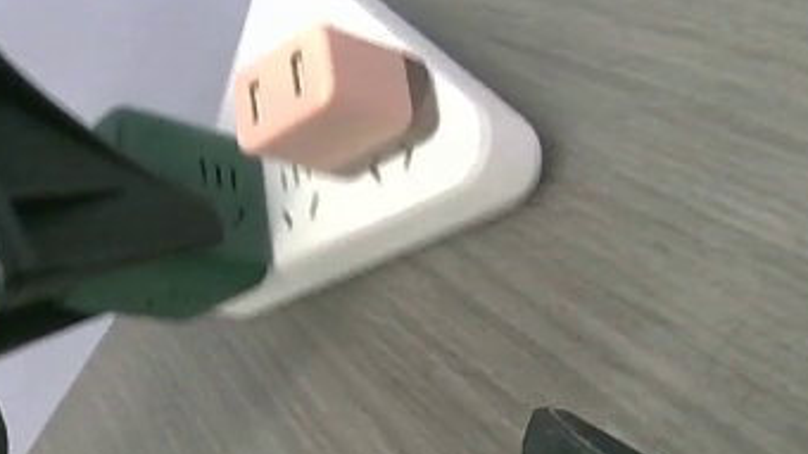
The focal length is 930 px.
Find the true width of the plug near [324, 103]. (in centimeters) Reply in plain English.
In reality, the plug near [324, 103] is 5.1 cm wide.
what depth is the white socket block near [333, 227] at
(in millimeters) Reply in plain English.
The z-distance from the camera to the white socket block near [333, 227] is 297 mm.
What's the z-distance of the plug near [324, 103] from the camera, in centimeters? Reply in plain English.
The camera is separated from the plug near [324, 103] by 24.2 cm.
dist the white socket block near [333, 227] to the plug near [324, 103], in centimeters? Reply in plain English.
The distance of the white socket block near [333, 227] from the plug near [324, 103] is about 6.1 cm.
